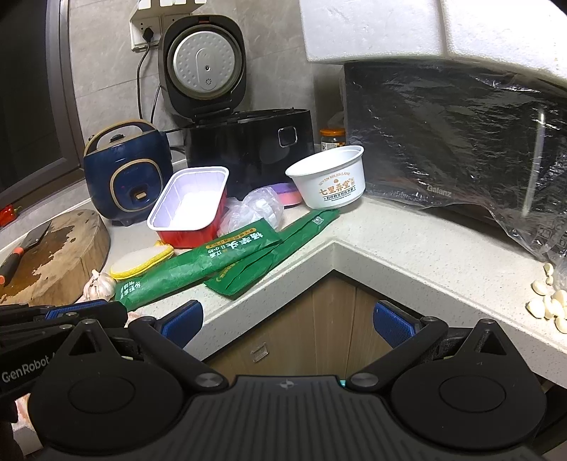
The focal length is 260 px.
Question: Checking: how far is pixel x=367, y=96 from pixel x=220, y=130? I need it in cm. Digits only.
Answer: 28.7

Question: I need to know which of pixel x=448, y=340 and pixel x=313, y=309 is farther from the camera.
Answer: pixel x=313, y=309

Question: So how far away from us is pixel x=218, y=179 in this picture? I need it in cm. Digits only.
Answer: 49.5

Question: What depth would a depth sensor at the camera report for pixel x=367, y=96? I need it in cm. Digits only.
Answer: 39.7

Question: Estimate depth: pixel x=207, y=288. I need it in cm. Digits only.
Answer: 33.0

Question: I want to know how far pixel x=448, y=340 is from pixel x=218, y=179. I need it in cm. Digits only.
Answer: 48.5

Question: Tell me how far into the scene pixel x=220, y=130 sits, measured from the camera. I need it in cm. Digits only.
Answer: 48.3

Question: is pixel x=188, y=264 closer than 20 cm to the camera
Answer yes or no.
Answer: No.

